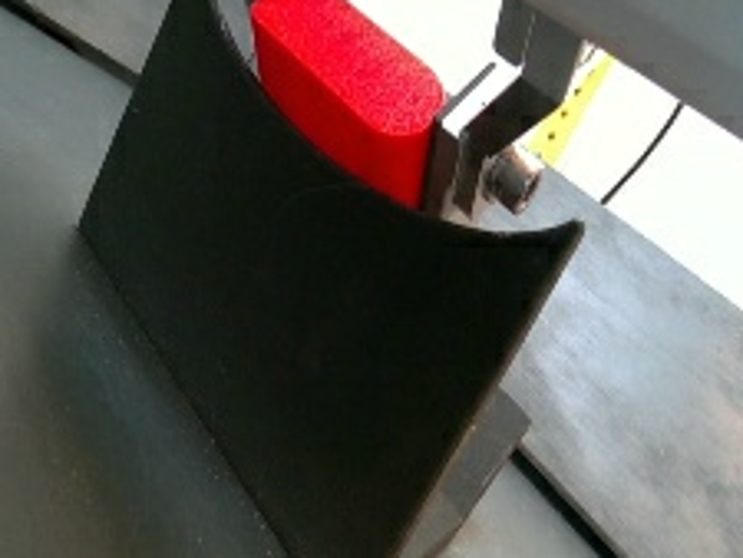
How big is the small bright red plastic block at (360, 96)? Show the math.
Physical size ≈ 5.1 cm
Edge pixels: (251, 7), (427, 151)
Size in pixels = sqrt((427 - 251)^2 + (151 - 7)^2) = 227 px
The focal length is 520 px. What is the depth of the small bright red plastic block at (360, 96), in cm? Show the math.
Depth = focal length * physical size / size in pixels = 520 * 5.1 / 227 = 11.7 cm
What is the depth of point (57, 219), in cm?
15.3
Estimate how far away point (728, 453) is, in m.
0.302
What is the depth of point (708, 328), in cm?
35.3
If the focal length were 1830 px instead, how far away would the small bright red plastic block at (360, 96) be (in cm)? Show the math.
Depth = focal length * physical size / size in pixels = 1830 * 5.1 / 227 = 41.1 cm
